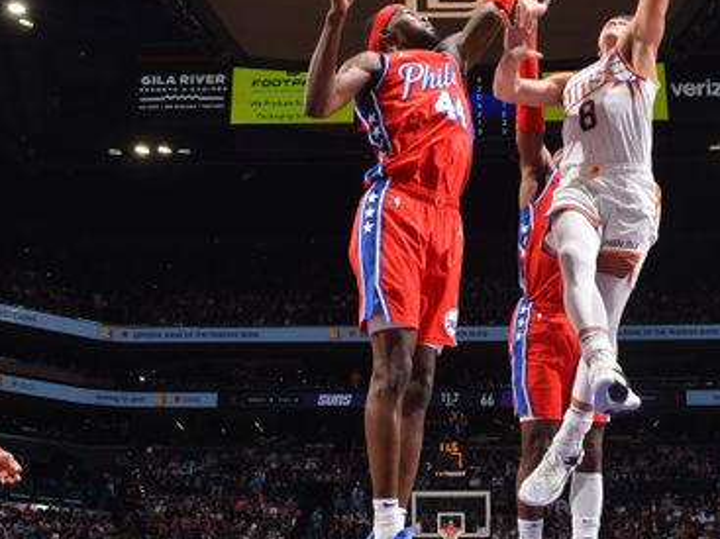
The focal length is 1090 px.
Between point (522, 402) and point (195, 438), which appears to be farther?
point (195, 438)

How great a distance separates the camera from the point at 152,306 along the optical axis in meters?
35.3

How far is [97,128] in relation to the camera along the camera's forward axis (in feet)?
74.0

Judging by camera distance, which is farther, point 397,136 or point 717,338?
point 717,338

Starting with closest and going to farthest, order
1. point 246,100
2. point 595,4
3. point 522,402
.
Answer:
1. point 522,402
2. point 595,4
3. point 246,100

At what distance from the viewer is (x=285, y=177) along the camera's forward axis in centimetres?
3019

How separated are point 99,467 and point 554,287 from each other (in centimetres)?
3043

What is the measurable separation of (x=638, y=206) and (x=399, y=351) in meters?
1.38

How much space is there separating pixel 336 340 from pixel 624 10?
19029 millimetres

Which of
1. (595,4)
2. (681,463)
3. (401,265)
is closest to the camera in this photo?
(401,265)

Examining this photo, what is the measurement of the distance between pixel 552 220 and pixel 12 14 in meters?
19.2

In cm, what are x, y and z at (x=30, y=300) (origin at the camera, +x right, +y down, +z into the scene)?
(-953, 88, 3248)

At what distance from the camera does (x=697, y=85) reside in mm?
20019

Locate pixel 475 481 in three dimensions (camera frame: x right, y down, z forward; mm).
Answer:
(2988, 5415, 28201)

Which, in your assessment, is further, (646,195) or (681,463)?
(681,463)

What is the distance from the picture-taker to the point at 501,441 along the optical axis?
3208cm

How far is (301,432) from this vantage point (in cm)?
3477

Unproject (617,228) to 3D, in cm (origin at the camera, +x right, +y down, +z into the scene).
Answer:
(120, -19, 503)

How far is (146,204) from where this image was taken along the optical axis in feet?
107

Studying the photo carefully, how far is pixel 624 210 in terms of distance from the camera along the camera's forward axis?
5.02 metres

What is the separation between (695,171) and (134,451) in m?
18.7

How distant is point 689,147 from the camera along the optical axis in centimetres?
2264

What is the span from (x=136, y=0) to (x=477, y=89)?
7.85m
